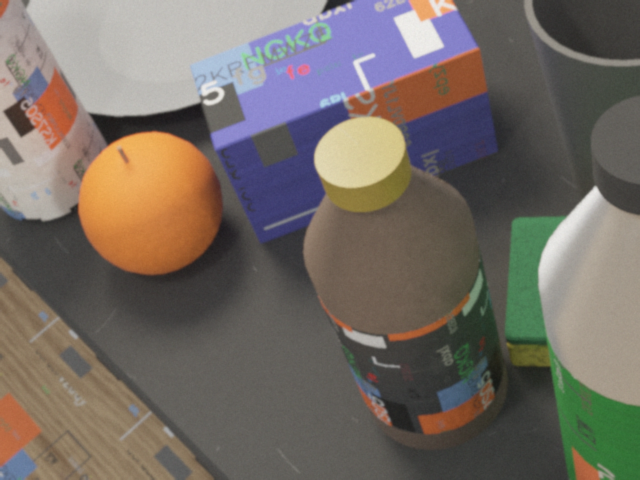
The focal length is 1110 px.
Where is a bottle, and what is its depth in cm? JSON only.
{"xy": [404, 289], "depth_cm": 37.7}
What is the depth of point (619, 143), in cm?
28.1
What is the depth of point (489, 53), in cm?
59.4
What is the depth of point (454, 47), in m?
0.498
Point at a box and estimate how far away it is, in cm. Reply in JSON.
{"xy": [338, 83], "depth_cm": 50.3}
